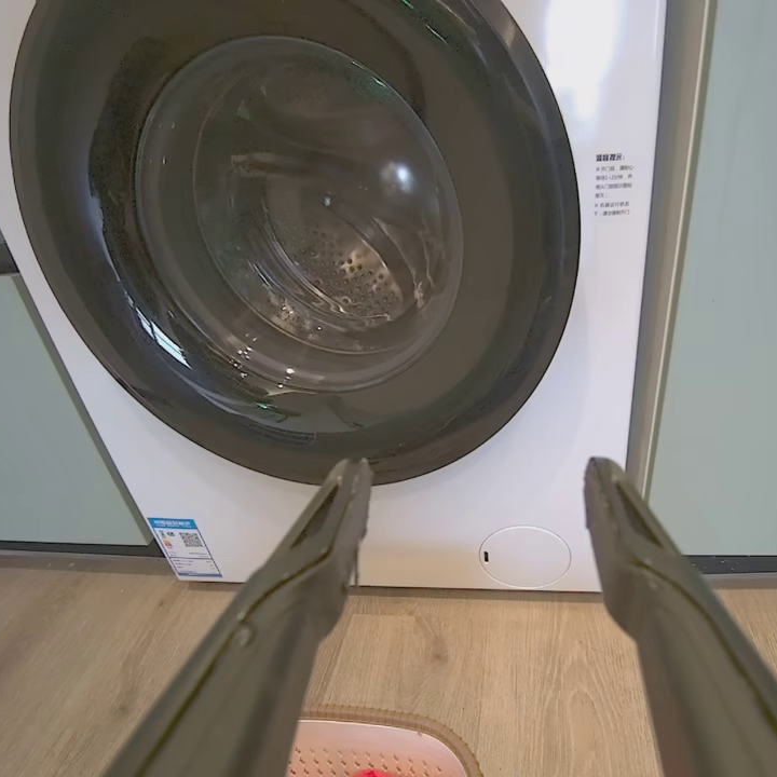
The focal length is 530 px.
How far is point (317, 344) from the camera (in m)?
0.551
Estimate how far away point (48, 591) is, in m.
0.786
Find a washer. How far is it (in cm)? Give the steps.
Pixel: (317, 187)
Edges: (30, 295), (640, 295)
Apparent size = 640 - 30 = 610 px
True size: about 60.2 cm
Depth = focal length * true size / apparent size = 530 * 60.2 / 610 = 52.3 cm
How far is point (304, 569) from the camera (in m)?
0.082
